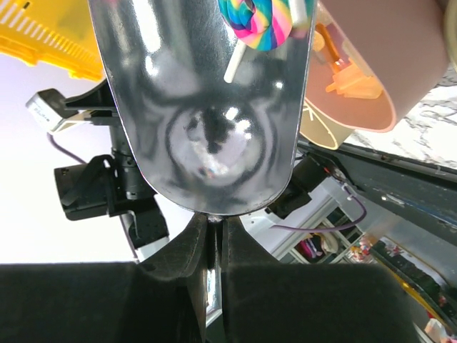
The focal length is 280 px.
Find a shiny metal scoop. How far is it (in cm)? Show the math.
Location: (211, 141)
Edges: (118, 107), (300, 107)
Size in the image = 300 - 118 = 182 px
Actual size ≈ 5.8 cm
Depth = focal length · actual size / size in the image = 280 · 5.8 / 182 = 8.9 cm
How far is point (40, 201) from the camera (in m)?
0.795
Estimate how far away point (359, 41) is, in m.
0.113
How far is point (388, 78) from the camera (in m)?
0.120
